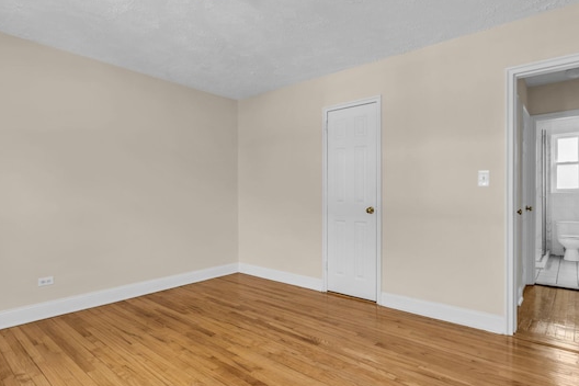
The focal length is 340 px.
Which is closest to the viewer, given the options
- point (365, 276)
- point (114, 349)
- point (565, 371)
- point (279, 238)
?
point (565, 371)

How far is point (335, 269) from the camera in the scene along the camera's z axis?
13.3 ft

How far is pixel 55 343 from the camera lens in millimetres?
2767

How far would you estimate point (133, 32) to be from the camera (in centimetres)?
309

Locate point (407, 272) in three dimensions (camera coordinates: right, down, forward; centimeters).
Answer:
(120, 81, 339)

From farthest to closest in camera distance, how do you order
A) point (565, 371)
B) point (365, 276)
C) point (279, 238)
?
point (279, 238), point (365, 276), point (565, 371)

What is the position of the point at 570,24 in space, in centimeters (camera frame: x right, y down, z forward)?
(214, -128, 255)

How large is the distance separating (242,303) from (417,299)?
183 centimetres

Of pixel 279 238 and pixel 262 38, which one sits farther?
pixel 279 238

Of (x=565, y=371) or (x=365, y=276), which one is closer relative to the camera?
(x=565, y=371)

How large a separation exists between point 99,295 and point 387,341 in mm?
3031

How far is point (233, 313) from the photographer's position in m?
3.40

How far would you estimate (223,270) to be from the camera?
496 centimetres

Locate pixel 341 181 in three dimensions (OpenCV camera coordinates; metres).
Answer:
(0.62, -0.13, 4.03)

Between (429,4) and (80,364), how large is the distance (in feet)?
12.0

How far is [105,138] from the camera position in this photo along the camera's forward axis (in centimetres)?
385

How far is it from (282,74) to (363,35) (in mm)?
1272

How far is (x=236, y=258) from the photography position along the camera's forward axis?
5.17 metres

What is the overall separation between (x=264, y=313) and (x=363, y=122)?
2312mm

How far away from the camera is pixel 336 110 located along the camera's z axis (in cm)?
407

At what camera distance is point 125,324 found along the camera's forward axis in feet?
10.4

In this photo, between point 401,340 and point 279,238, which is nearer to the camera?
point 401,340

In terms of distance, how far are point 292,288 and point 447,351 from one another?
2127 millimetres
